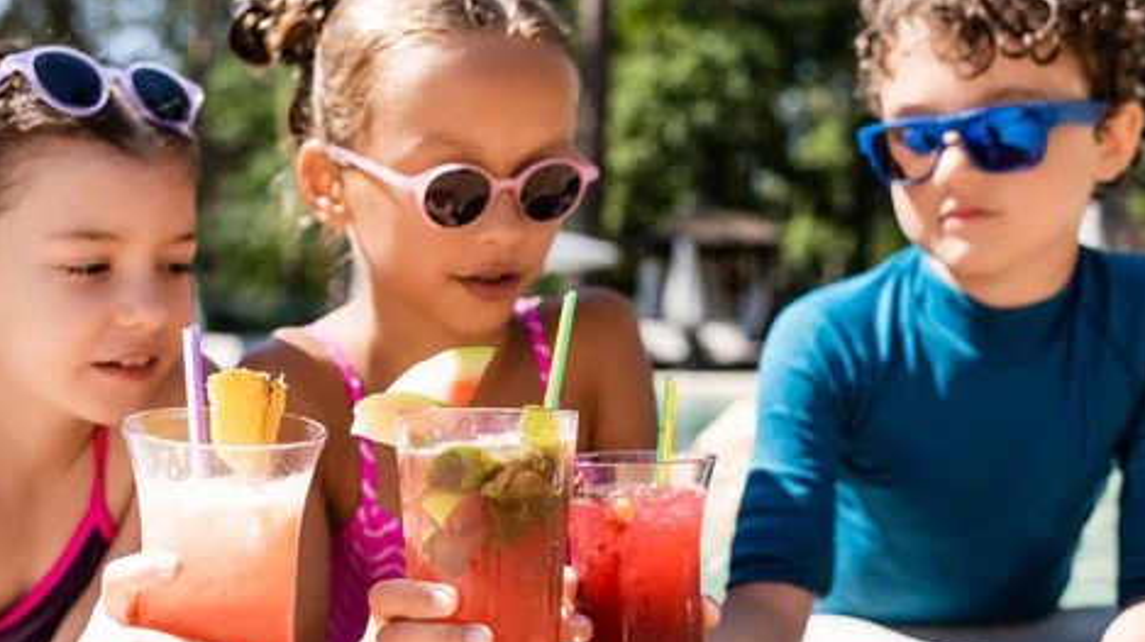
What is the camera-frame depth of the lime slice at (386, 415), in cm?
77.8
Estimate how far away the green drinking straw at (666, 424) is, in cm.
81.9
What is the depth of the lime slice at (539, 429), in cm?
75.0
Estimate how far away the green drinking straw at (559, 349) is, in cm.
78.7
